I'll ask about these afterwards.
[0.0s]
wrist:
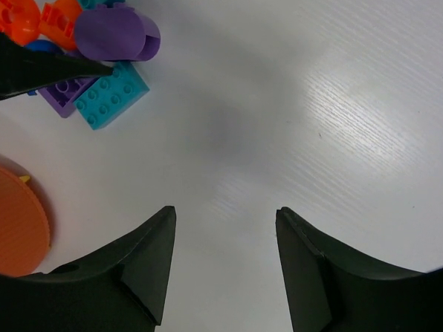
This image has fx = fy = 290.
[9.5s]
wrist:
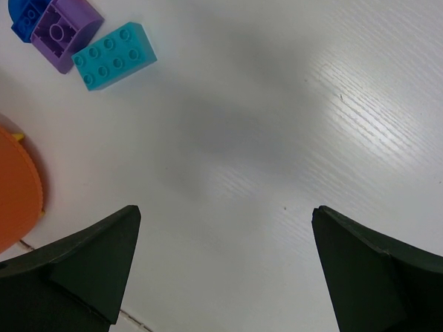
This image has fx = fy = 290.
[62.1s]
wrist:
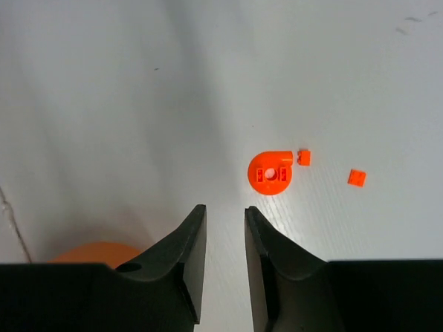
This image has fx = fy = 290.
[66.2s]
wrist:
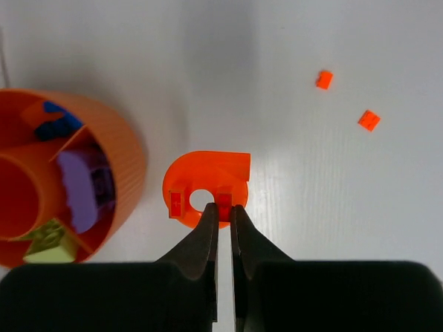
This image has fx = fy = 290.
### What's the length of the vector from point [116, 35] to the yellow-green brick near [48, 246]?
My estimate is 0.202 metres.

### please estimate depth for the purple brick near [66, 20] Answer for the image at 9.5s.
The camera is 0.242 metres from the purple brick near [66, 20].

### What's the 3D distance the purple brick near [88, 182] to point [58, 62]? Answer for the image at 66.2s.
It comes to 0.157 metres.

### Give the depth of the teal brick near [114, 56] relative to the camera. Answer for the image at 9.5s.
About 0.241 metres.

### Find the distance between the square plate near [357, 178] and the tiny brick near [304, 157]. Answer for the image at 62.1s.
Just about 0.064 metres.

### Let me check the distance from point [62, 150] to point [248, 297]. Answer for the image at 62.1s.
0.260 metres

